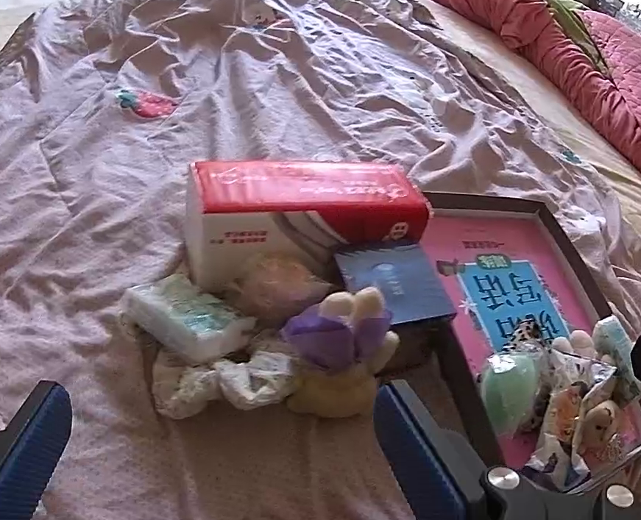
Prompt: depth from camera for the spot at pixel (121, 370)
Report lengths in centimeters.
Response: 26.9 centimeters or so.

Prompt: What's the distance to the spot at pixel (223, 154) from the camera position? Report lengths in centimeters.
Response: It's 45.1 centimeters away.

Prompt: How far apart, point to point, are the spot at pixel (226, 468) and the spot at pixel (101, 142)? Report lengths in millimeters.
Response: 345 millimeters

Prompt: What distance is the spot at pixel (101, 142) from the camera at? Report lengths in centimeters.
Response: About 41.5 centimeters from the camera.

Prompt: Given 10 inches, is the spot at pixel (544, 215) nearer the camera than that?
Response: nope

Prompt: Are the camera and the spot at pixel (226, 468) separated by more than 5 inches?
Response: yep

